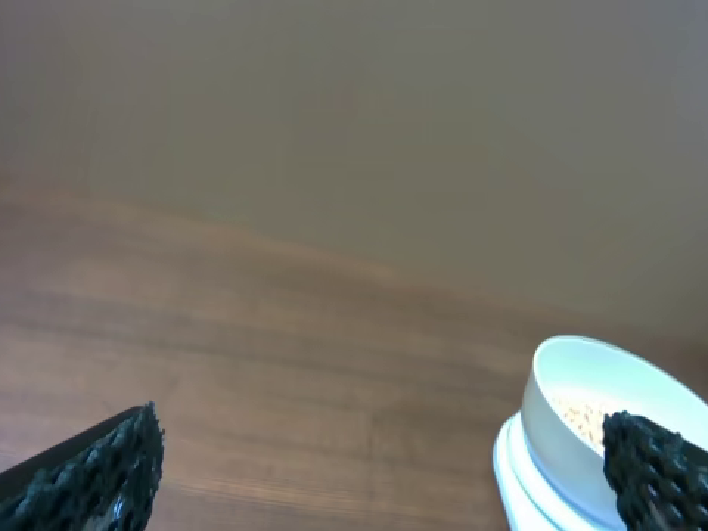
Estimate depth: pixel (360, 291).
23 inches

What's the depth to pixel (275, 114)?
22 inches

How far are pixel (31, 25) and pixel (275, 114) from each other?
10 inches

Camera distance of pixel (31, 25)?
21 inches

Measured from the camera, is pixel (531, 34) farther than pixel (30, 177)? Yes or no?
no

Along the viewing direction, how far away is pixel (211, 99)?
22 inches

